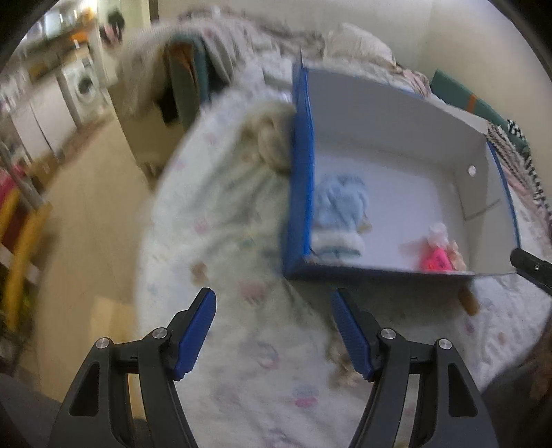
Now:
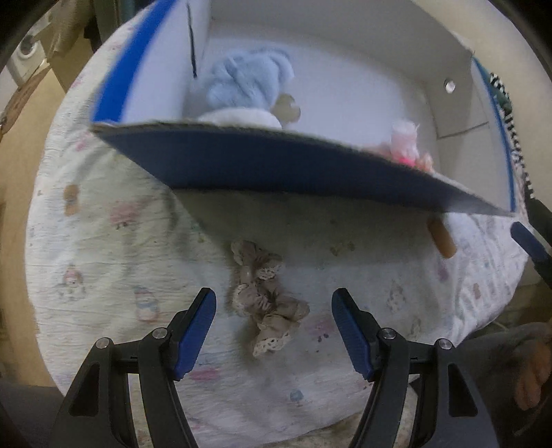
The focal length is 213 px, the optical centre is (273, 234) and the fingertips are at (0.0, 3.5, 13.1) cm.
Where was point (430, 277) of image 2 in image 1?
[460, 332]
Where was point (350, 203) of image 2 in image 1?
[402, 285]
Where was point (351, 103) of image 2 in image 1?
[402, 210]
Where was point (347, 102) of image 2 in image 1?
[400, 209]
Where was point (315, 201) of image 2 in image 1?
[379, 286]
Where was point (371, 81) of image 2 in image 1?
[415, 185]
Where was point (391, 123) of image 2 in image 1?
[429, 223]
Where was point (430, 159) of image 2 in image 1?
[457, 244]
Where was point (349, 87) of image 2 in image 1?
[400, 195]
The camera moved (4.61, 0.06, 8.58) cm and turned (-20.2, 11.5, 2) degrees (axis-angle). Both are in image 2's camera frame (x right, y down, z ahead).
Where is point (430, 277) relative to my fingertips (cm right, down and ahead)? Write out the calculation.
In image 1: (460, 332)
Lens distortion: too large to triangulate
Estimated depth ~ 18.7 cm
Right of the camera ~ 17.5 cm
Down from the camera ~ 4.8 cm
From the fingertips = (right, down, depth) - fingertips = (17.5, 4.8, 18.7) - (0.0, 3.5, 13.1) = (17.5, 1.3, 5.6) cm
Between the fingers? no
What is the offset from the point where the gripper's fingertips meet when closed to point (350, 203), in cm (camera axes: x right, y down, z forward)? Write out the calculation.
In image 1: (402, 285)
Lens distortion: too large to triangulate
Estimated depth ~ 17.9 cm
Right of the camera ~ 6.8 cm
Down from the camera ~ -2.8 cm
From the fingertips = (right, down, depth) - fingertips = (6.8, -2.8, 17.9) - (0.0, 3.5, 13.1) = (6.8, -6.3, 4.8) cm
Between the fingers? no
